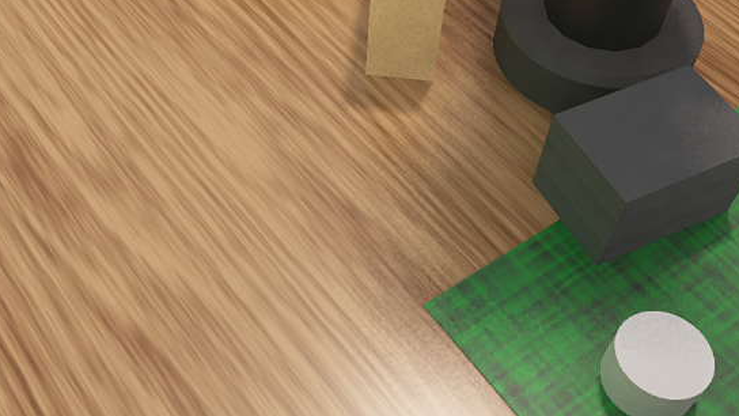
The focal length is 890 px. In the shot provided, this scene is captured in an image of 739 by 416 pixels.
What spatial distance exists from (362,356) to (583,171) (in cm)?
13.1

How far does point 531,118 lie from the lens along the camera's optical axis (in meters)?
0.487

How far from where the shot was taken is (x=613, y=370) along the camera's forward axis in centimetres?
38.2

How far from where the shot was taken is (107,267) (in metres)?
0.419

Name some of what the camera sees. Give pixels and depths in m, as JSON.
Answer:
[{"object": "block", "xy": [645, 162], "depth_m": 0.405}, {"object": "cap", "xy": [656, 367], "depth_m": 0.375}]

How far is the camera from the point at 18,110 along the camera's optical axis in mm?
474

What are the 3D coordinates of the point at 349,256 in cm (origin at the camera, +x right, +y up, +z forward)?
(-1.0, -2.3, 43.0)

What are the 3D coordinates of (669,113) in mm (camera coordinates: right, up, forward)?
(139, 44, 422)

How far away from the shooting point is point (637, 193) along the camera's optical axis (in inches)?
15.51

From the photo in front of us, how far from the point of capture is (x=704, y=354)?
38.0 centimetres

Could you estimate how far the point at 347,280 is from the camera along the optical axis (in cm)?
42.2

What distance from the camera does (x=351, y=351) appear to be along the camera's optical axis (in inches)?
15.77
